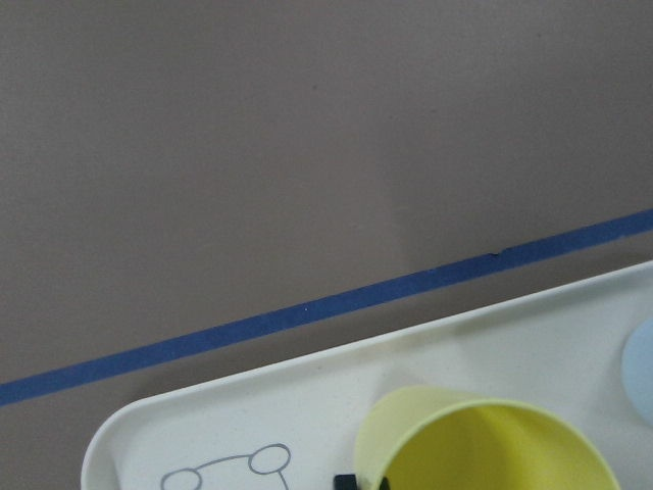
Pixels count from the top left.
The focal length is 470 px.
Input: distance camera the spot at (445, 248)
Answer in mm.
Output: Maybe 228 millimetres.
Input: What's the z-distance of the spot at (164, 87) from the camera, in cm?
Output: Estimated at 24 centimetres.
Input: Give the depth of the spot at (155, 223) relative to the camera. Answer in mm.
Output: It's roughly 231 millimetres from the lens.
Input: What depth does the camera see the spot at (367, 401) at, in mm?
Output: About 217 millimetres from the camera.
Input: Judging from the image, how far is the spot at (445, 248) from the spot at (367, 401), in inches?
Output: Approximately 3 inches.
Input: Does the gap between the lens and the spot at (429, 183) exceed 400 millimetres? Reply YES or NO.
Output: NO
